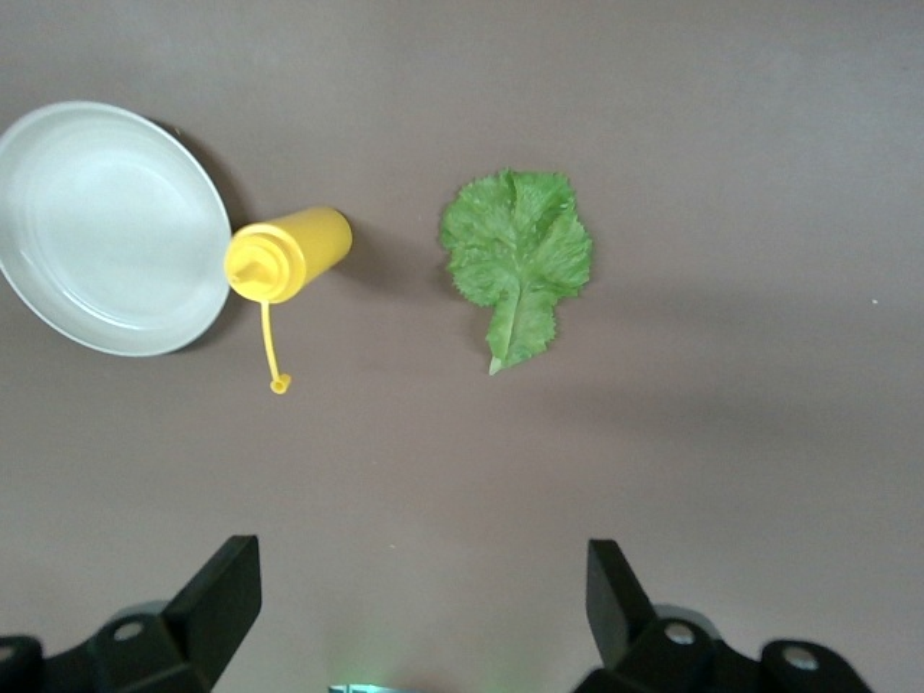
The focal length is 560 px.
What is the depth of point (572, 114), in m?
0.42
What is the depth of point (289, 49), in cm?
41.5
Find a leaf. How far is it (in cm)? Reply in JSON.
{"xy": [517, 244], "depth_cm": 44.2}
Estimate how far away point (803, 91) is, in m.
0.41
